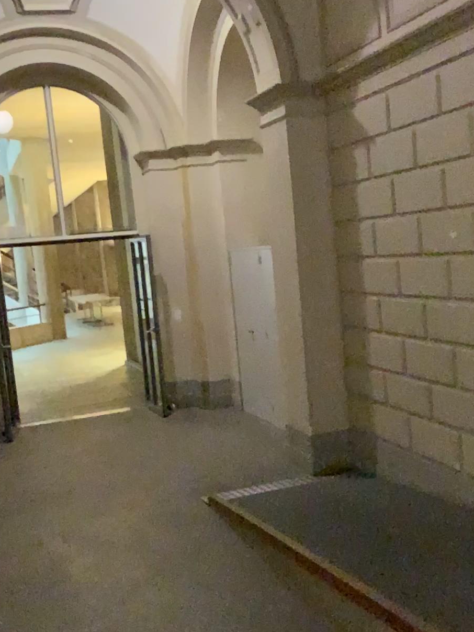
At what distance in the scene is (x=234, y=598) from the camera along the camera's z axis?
14.8ft

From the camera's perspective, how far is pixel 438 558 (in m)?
4.20

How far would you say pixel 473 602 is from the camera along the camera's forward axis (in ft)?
11.7

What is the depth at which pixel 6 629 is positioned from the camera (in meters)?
4.42

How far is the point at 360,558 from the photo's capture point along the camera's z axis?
175 inches
